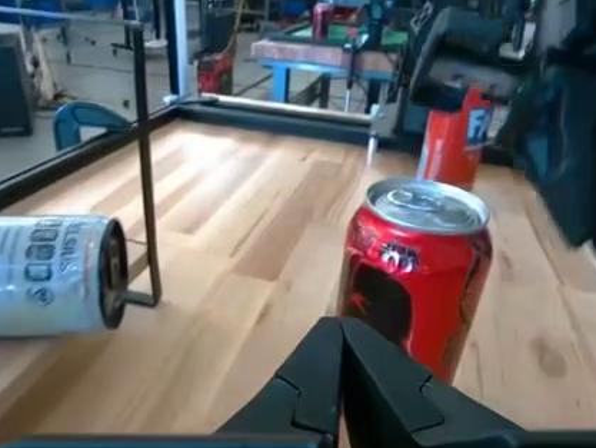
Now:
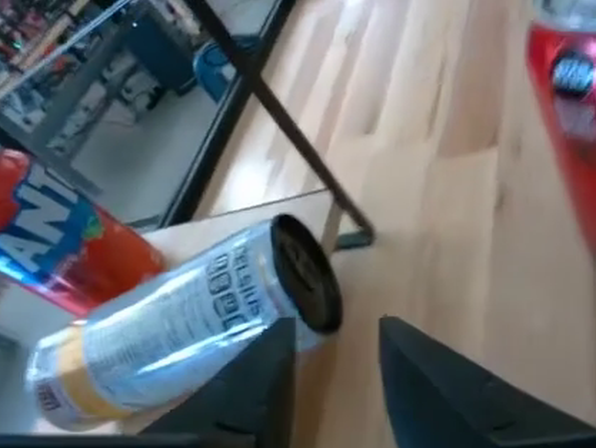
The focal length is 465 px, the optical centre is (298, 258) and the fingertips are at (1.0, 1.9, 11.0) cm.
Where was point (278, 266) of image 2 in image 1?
[101, 250]
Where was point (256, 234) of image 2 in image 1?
[92, 220]
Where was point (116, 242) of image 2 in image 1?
out of view
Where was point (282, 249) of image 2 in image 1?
[105, 244]
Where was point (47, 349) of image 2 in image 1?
out of view
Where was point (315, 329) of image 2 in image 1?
[103, 311]
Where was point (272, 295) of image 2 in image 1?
[85, 264]
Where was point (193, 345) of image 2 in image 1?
out of view
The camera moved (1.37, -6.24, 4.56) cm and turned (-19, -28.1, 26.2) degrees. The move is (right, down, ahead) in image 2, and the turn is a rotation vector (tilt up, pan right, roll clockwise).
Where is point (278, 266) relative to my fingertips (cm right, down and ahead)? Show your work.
Match in image 1: (101, 250)
Lens distortion: small
Corrected for the turn = (101, 250) rotated by (19, 28.1, -26.2) degrees = (312, 134)
Disparity in y = 134 - 266 = -132 px
Pixels from centre = 134 - 258 = -124 px
Depth = (focal length × move down - pixels from centre × move ahead) / disparity = (465 × (-6.24) - (-124) × 4.56) / (-132) = (-2901.6 - (-565.44)) / (-132) = -2336.16 / (-132) = 17.7 cm
Right of the camera = (x - centre x) × depth / focal length = (278 - 298) × 17.7 / 465 = -0.8 cm
Down from the camera = (y - centre y) × depth / focal length = (266 - 258) × 17.7 / 465 = 0.3 cm
From the fingertips = (right, down, depth) - fingertips = (-0.8, 0.3, 17.7) - (1.0, 1.9, 11.0) = (-1.8, -1.6, 6.7) cm
Would closing now pinch that exact spot? no
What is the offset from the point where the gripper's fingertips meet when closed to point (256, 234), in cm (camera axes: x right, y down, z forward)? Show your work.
Match in image 1: (92, 220)
Lens distortion: small
Corrected for the turn = (92, 220) rotated by (19, 28.1, -26.2) degrees = (291, 112)
Disparity in y = 112 - 234 = -122 px
Pixels from centre = 112 - 258 = -146 px
Depth = (focal length × move down - pixels from centre × move ahead) / disparity = (465 × (-6.24) - (-146) × 4.56) / (-122) = (-2901.6 - (-665.76)) / (-122) = -2235.84 / (-122) = 18.3 cm
Right of the camera = (x - centre x) × depth / focal length = (256 - 298) × 18.3 / 465 = -1.7 cm
Down from the camera = (y - centre y) × depth / focal length = (234 - 258) × 18.3 / 465 = -0.9 cm
From the fingertips = (right, down, depth) - fingertips = (-1.7, -0.9, 18.3) - (1.0, 1.9, 11.0) = (-2.7, -2.8, 7.3) cm
Would closing now pinch that exact spot? no
